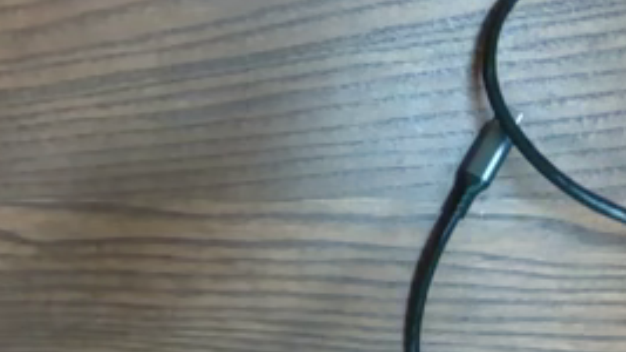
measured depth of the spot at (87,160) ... 27.6 cm
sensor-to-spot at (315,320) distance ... 27.6 cm
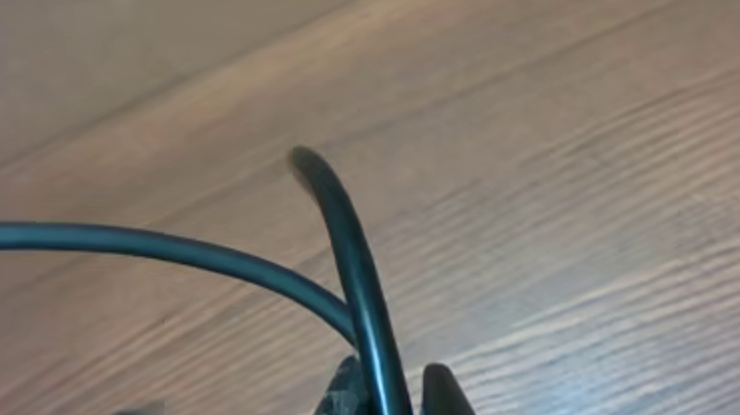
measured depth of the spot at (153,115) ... 67.4 cm
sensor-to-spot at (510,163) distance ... 50.0 cm
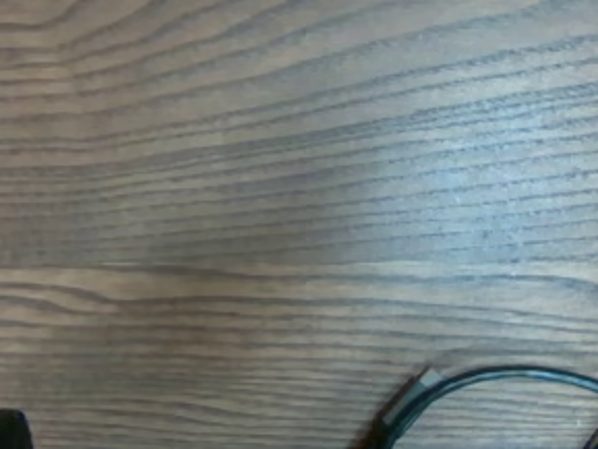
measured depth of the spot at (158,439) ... 27.7 cm
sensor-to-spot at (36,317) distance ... 28.3 cm
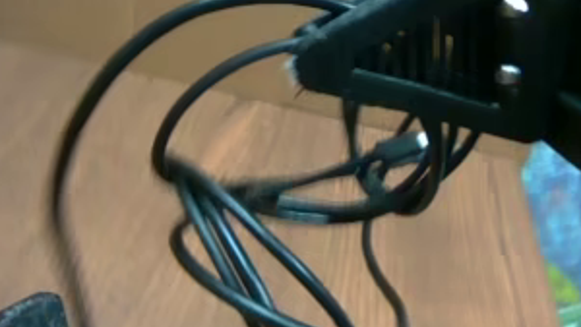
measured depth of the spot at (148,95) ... 89.5 cm
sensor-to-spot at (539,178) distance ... 96.4 cm
